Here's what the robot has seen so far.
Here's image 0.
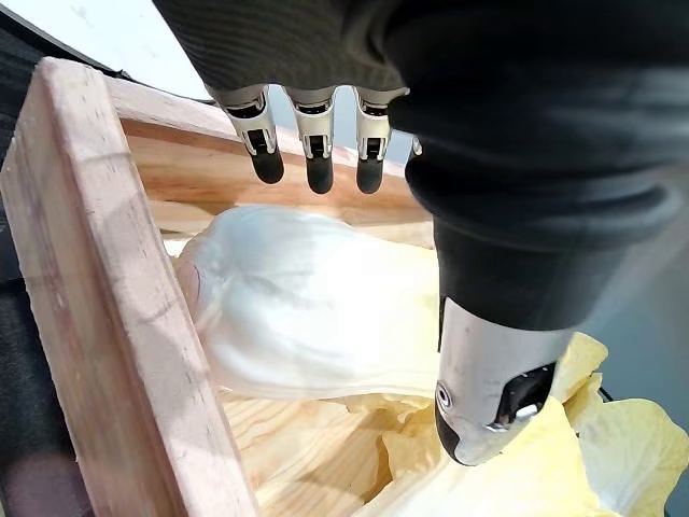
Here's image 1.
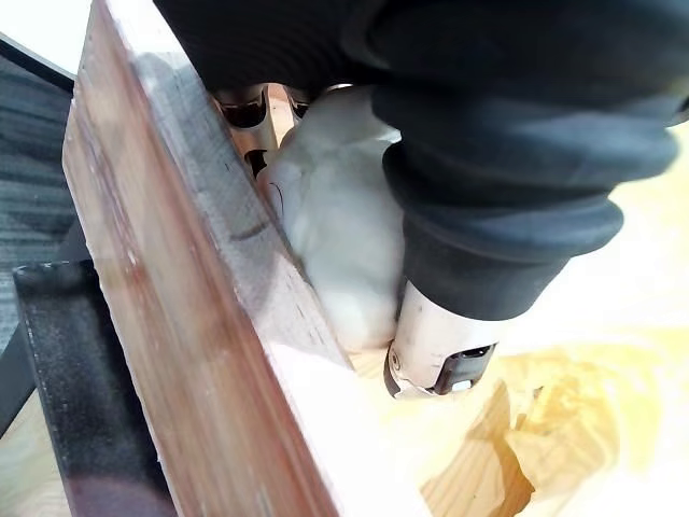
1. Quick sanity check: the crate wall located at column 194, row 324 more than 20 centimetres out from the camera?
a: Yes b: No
b: No
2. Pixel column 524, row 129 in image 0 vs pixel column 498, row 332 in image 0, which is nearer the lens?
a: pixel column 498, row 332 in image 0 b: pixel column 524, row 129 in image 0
b: pixel column 524, row 129 in image 0
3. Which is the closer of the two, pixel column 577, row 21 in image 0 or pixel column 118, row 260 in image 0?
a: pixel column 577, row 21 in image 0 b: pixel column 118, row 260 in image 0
a: pixel column 577, row 21 in image 0
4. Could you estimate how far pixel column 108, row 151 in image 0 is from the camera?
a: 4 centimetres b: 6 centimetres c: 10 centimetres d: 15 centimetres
c: 10 centimetres
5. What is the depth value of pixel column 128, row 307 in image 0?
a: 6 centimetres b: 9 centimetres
b: 9 centimetres
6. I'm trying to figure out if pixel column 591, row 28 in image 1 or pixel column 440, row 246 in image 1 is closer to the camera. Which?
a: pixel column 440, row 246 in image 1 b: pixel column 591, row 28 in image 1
b: pixel column 591, row 28 in image 1
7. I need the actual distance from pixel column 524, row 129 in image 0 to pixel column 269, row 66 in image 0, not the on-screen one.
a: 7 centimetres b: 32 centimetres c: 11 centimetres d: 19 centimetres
a: 7 centimetres
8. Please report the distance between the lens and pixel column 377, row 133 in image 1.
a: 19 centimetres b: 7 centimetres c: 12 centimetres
b: 7 centimetres
